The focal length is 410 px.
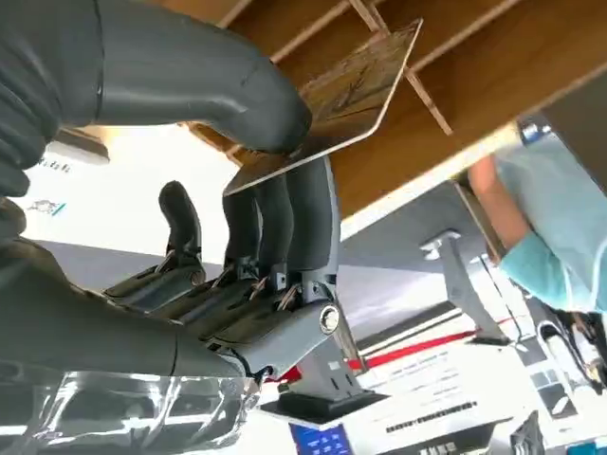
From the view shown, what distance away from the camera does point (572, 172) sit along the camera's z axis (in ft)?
2.593

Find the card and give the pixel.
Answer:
[349,90]

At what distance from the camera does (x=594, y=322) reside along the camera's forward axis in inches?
54.43

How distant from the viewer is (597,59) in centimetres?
20.1

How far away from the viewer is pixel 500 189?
0.866 meters

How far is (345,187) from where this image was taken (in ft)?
0.875

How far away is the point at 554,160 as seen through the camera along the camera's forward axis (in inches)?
32.00

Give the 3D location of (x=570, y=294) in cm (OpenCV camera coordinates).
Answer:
(52.7, 13.2, 80.0)

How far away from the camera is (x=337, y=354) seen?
1.426 metres

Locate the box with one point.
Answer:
(489,58)

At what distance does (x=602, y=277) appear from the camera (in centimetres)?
75.1
